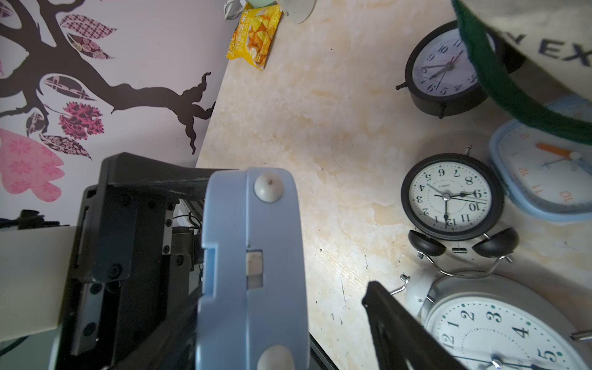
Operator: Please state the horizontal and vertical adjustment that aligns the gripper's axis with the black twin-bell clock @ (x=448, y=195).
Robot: 16.4 centimetres right and 2.3 centimetres down
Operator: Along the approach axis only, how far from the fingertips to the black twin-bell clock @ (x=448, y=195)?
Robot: 12.3 centimetres
